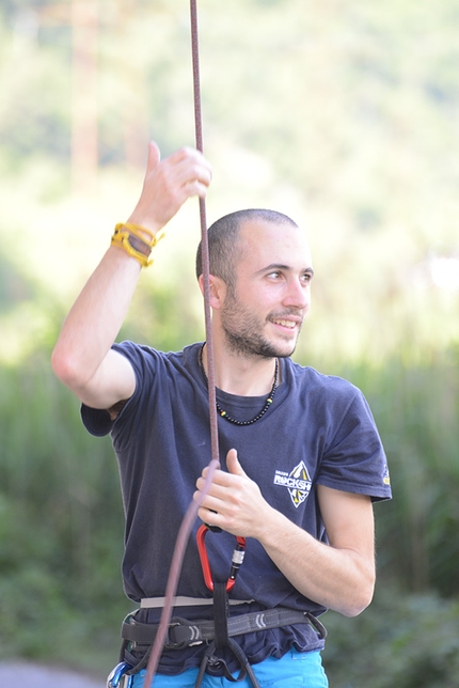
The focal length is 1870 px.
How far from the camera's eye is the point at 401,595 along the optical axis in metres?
11.3

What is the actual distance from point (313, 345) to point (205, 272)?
31.9ft

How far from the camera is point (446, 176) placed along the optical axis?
4503 centimetres

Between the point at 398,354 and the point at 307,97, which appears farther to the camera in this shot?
the point at 307,97

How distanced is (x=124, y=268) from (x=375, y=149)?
41529mm

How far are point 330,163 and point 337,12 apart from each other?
4907 millimetres

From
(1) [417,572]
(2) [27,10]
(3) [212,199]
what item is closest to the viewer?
(1) [417,572]

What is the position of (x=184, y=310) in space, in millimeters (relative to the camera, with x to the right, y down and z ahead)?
(-431, -320, 17781)

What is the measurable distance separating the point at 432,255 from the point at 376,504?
2.74 m

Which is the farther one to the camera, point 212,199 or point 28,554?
point 212,199

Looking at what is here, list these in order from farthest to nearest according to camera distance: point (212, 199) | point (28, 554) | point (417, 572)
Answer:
point (212, 199) → point (28, 554) → point (417, 572)

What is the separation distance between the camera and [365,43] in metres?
47.9

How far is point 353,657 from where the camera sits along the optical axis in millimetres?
10789

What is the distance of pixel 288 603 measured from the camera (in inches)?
200

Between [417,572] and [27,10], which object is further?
[27,10]

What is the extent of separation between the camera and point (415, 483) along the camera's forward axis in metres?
11.5

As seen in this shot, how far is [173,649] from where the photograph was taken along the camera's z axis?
4.94 m

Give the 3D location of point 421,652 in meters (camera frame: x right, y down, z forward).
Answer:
(0.98, 1.58, 9.59)

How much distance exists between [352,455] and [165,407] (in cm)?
54

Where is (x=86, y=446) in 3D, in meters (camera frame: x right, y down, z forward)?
(-1.10, 0.78, 14.38)

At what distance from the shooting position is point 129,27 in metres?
45.9

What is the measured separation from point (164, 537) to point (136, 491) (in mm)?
285

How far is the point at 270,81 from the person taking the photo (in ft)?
154
